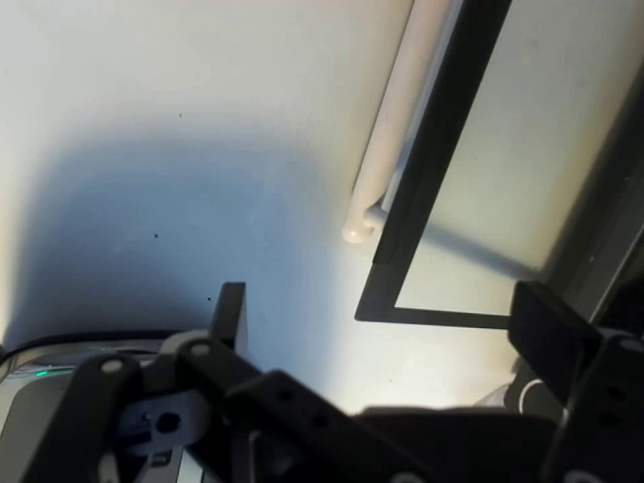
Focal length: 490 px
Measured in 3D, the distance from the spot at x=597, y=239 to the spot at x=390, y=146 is 17.4 centimeters.
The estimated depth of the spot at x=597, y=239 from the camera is 37.9 centimeters.
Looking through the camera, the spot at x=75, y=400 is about 9.3 centimeters away.
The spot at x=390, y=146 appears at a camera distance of 33.5 centimeters.
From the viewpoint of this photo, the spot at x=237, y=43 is 29.0 centimeters away.
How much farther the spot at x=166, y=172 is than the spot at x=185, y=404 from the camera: 20.0 centimeters.
